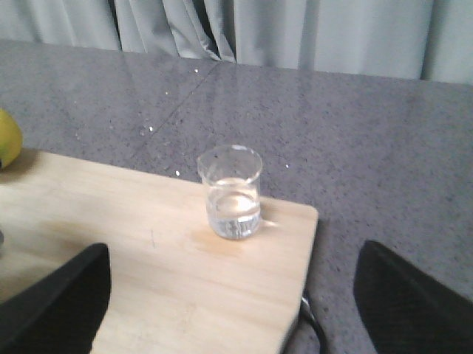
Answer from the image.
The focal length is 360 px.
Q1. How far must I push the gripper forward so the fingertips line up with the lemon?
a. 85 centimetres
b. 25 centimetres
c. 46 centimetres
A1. b.

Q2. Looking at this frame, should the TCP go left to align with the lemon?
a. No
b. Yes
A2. b.

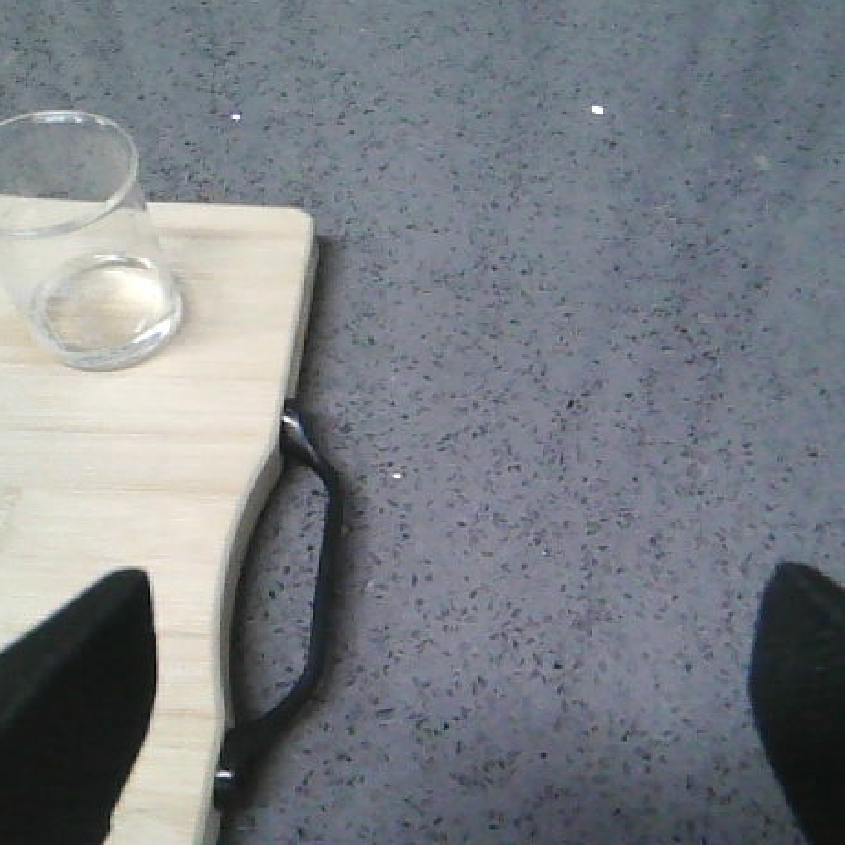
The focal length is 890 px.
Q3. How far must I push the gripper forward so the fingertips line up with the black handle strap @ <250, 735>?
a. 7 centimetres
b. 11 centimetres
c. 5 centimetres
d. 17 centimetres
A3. a.

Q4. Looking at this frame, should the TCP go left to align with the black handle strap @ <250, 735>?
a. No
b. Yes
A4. b.

